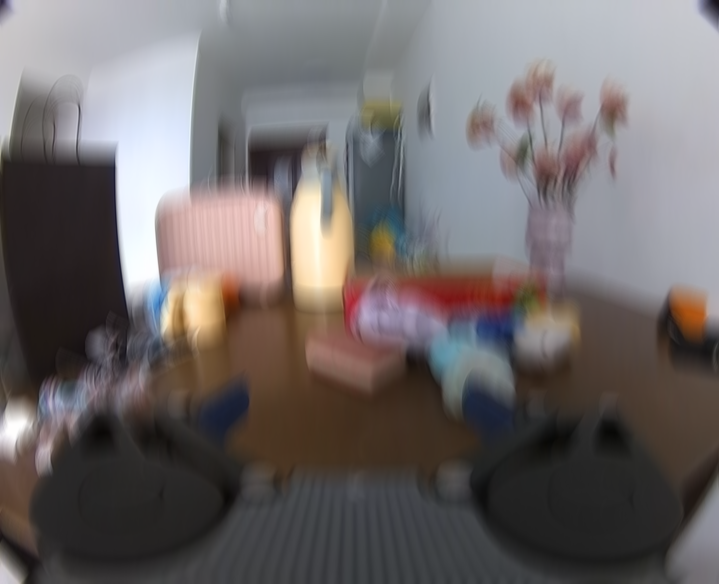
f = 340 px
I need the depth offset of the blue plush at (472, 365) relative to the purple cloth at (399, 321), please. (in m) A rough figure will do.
-0.09 m
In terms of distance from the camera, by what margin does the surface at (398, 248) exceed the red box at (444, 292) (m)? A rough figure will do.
2.17 m
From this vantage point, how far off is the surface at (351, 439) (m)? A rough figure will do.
0.26 m
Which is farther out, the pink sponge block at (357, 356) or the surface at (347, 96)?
the surface at (347, 96)
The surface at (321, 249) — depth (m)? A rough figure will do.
0.67 m
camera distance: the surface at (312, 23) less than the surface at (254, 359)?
no
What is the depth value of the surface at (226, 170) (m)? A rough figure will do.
3.79 m
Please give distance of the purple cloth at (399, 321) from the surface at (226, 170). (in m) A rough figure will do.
4.16 m
